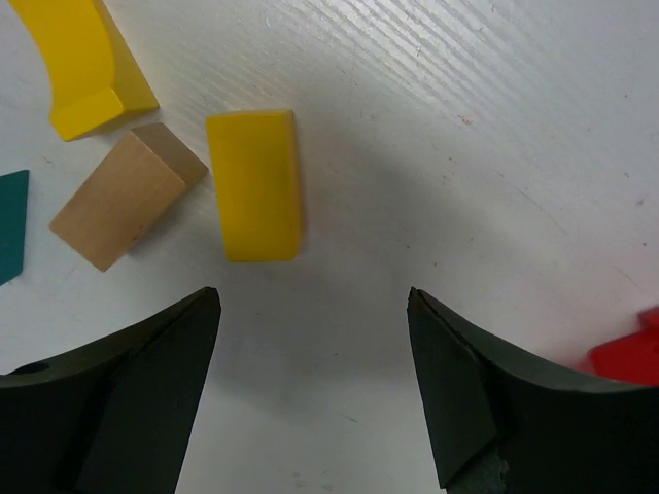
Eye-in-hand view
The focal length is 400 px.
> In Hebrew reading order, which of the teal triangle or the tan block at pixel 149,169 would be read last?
the teal triangle
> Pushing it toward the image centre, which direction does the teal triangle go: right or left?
right
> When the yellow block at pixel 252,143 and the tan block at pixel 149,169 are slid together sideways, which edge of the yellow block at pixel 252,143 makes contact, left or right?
left
